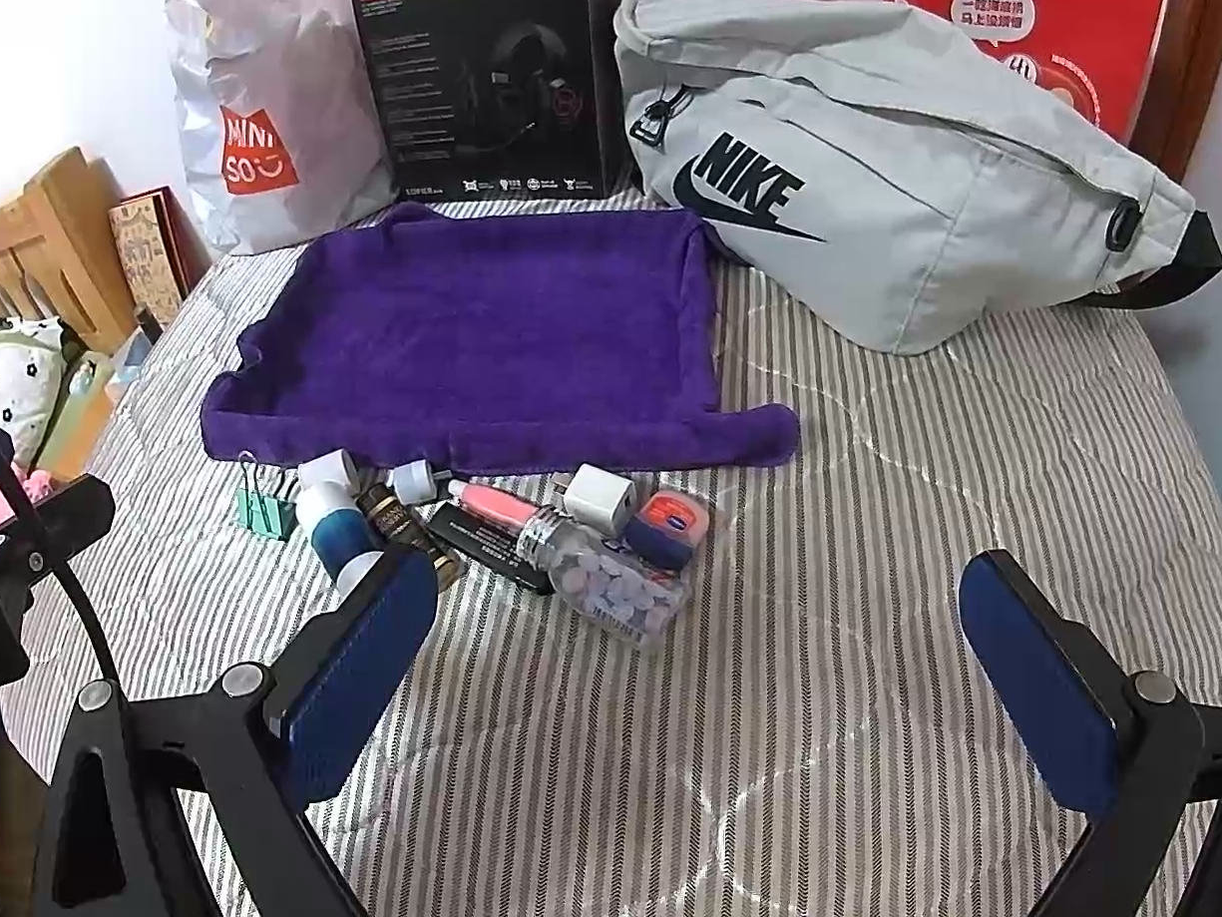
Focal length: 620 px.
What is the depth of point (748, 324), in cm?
41.6
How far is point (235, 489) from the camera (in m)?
0.315
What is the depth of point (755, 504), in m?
0.319
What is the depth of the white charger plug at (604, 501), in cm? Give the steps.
True span ≈ 3.4 cm
Endpoints: (570, 482), (630, 516)
Span in pixels = sqrt((630 - 570)^2 + (516 - 482)^2) = 69 px
Depth = focal length * true span / span in pixels = 620 * 3.4 / 69 = 30.6 cm
